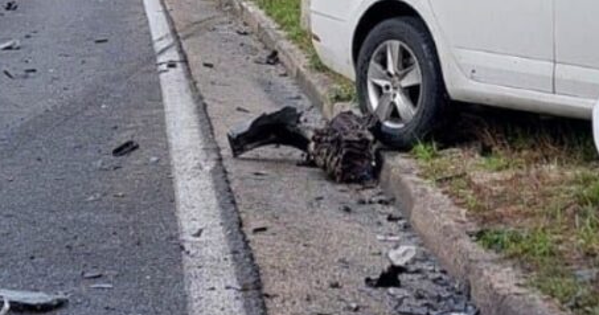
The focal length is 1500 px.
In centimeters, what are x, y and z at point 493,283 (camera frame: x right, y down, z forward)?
(73, 47, 560)

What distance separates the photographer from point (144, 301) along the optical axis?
5.98 m

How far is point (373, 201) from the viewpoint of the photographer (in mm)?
7760

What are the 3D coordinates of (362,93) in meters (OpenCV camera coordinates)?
(0.37, -0.37, 8.71)

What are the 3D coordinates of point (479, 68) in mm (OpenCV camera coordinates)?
(944, -468, 7825)

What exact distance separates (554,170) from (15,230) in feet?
8.64

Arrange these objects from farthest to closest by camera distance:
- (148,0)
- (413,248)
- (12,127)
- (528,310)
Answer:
1. (148,0)
2. (12,127)
3. (413,248)
4. (528,310)

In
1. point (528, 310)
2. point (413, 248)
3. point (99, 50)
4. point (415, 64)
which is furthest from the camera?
point (99, 50)

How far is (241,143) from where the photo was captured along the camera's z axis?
8695 millimetres

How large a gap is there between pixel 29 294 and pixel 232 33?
945 centimetres

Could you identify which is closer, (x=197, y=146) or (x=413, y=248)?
(x=413, y=248)

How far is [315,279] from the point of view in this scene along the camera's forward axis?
6.25m

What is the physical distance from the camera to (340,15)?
8.91 meters

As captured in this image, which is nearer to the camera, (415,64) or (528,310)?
(528,310)

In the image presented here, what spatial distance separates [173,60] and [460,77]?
560cm

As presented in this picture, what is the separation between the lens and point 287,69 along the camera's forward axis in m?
12.5

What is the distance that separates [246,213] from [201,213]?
0.23 metres

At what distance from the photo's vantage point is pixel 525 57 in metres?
7.54

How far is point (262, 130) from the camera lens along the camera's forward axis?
8.76m

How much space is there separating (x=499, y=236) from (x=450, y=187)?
105cm

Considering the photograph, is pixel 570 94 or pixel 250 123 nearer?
pixel 570 94

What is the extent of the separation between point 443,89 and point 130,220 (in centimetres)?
192

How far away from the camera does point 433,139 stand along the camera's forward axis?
8253 mm
